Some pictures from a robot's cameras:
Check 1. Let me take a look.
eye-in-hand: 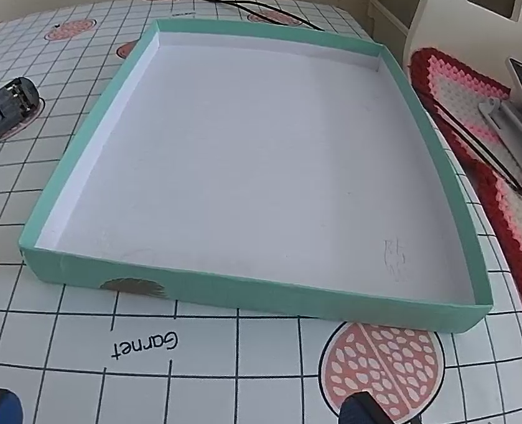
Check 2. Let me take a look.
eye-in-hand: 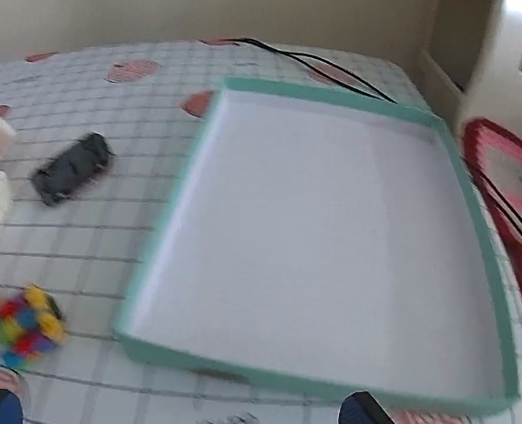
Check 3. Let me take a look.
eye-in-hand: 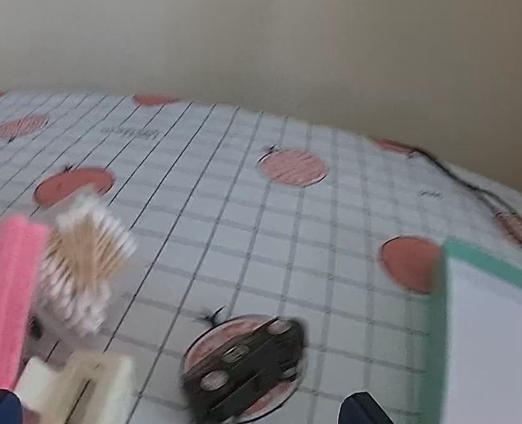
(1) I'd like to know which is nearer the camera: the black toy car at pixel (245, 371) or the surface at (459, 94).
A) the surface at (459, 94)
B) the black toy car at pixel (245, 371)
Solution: B
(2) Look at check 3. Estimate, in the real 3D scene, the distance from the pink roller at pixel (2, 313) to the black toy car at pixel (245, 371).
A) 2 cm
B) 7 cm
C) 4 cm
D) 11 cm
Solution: D
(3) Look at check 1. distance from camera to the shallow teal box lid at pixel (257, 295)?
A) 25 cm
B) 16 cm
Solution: B
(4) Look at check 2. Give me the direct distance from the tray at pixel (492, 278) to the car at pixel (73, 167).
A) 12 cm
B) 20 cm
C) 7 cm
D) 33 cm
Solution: D
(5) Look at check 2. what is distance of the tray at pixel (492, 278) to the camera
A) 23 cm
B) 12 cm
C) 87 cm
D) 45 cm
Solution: A
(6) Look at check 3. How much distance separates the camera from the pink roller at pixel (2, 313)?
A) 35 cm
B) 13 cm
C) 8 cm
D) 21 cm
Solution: B
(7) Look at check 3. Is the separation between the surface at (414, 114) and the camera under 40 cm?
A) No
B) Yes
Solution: A
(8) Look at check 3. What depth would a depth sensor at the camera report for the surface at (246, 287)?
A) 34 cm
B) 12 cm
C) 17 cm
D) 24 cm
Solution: D
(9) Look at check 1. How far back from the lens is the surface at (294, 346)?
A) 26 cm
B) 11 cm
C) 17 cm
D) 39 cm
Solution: C
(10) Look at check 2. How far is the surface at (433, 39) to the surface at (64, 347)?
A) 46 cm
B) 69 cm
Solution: B
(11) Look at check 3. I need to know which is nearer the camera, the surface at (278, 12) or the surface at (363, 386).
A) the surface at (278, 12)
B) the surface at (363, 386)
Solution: B
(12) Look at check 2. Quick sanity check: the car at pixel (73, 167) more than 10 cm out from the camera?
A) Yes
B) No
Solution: A
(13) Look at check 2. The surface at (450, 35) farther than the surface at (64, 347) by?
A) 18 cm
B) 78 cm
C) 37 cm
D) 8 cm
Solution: C
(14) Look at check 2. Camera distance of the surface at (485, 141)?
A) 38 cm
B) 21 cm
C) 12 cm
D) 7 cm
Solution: A
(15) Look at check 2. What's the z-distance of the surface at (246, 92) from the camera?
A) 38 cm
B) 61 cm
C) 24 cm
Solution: A
